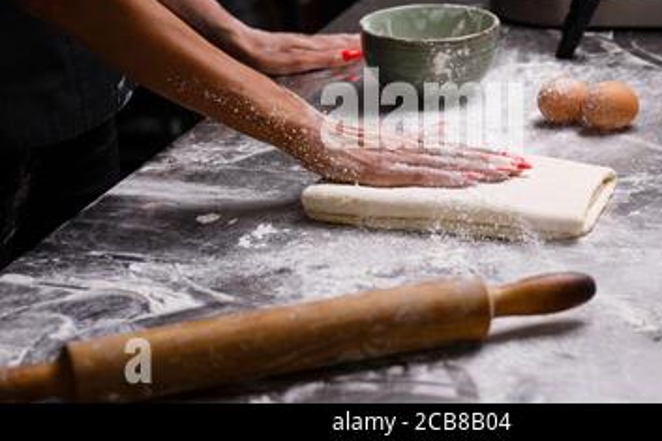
Q1. Need to know how long the green ceramic bowl at pixel (430, 44) is before moving on. Answer in a sentence.
A1. It measures roughly 0.13 meters.

Q2. open gripper how much for the brown egg at pixel (610, 107)? Answer in a sentence.
A2. I'd estimate 0.04 meters.

Q3. Can you see whether the green ceramic bowl at pixel (430, 44) or the dough at pixel (479, 207) is farther from the camera? Answer in a sentence.
A3. The green ceramic bowl is deeper.

Q4. What is the true length of the dough at pixel (479, 207), not its size in pixels? Tell me briefly.
A4. Around 0.25 meters long.

